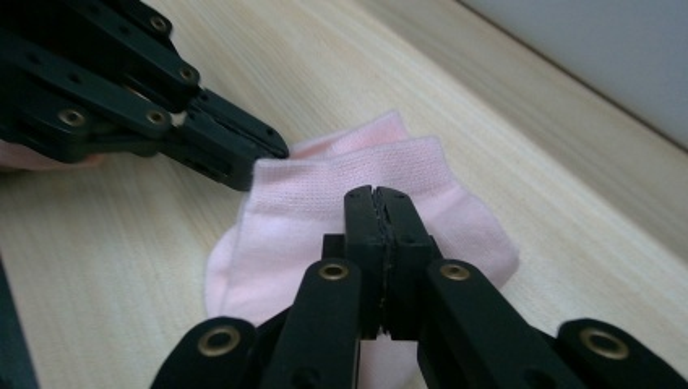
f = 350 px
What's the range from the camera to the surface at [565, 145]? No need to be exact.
0.16m
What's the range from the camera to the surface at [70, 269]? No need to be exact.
0.15m
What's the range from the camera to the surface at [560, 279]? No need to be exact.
0.13m
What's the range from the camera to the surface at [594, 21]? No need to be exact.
0.14m
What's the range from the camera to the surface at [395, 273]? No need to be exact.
0.07m
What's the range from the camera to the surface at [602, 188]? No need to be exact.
0.15m
